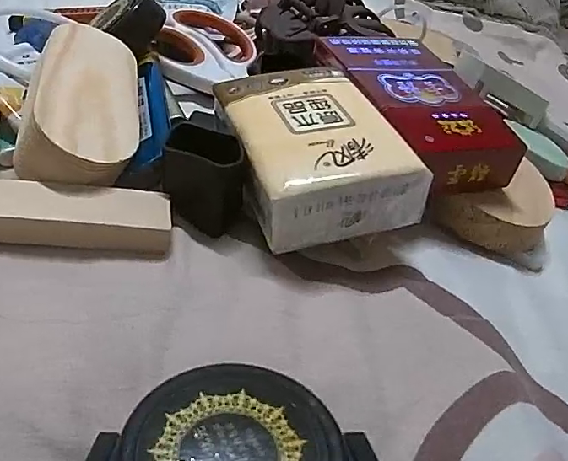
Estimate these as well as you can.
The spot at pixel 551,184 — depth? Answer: about 27.2 centimeters
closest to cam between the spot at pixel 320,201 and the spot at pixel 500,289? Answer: the spot at pixel 320,201
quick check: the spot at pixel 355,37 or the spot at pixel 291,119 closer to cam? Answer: the spot at pixel 291,119
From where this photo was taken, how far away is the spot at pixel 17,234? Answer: about 14.5 centimeters
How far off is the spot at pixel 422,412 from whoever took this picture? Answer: about 13.3 centimeters
